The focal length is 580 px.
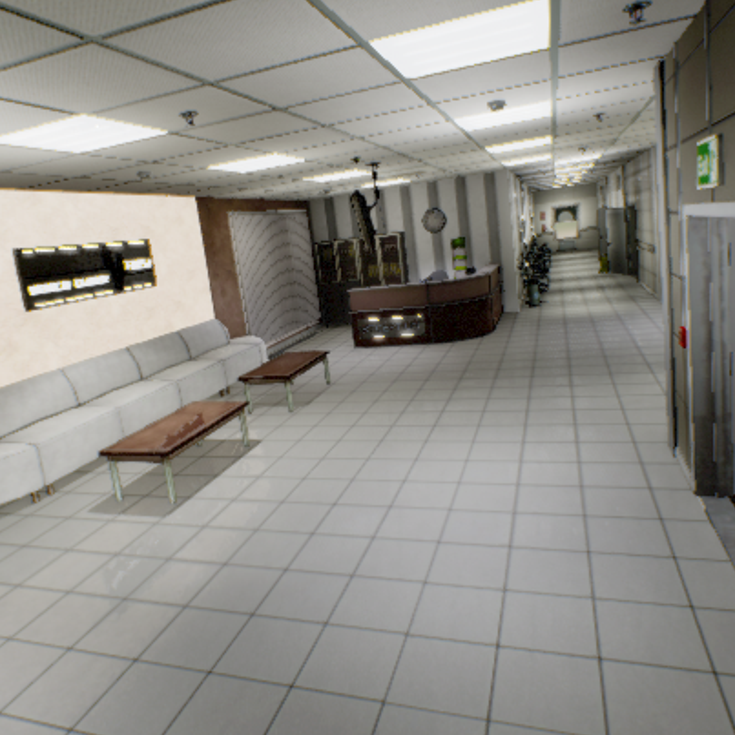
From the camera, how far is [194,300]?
9.98 metres

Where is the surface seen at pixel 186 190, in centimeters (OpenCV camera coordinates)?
(-286, -281, 889)

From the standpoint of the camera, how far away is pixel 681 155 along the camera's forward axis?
4.21 metres

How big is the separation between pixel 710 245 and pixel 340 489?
351cm

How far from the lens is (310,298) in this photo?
14524mm

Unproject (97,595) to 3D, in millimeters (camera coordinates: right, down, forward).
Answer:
(-1916, 1598, 4123)

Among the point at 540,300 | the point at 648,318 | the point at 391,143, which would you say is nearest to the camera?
the point at 391,143

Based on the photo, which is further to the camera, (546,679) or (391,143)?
(391,143)

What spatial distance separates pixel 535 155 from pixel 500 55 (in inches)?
306

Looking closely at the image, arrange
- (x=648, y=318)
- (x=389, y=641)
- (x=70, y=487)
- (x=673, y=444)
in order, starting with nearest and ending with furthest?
(x=389, y=641) < (x=673, y=444) < (x=70, y=487) < (x=648, y=318)

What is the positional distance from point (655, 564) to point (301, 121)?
14.0 ft

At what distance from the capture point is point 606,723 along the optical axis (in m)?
2.75

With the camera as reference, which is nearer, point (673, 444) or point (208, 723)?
point (208, 723)

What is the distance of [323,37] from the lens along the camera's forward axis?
116 inches

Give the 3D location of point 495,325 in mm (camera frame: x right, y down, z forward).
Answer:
(2636, -917, 12332)

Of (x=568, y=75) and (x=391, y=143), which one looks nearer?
(x=568, y=75)

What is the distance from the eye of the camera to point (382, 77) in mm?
3894

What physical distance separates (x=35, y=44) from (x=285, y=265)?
35.3 feet

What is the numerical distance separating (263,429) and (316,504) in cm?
243

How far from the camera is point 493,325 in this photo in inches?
470

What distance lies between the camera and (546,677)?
303 centimetres

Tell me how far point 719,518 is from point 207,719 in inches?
140

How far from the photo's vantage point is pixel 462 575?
155 inches
